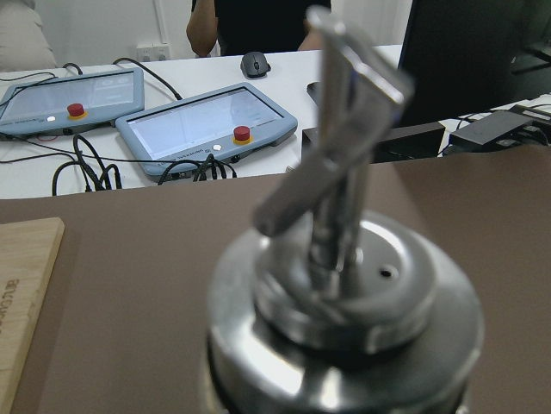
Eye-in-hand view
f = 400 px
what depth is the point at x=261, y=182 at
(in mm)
497 millimeters
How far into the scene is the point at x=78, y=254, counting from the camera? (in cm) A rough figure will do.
41 centimeters
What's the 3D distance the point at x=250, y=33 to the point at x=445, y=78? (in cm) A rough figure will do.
89 centimeters
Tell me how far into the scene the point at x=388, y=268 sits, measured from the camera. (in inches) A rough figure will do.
6 inches
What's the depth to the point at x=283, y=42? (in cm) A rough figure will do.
129 centimeters
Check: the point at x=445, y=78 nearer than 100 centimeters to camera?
Yes
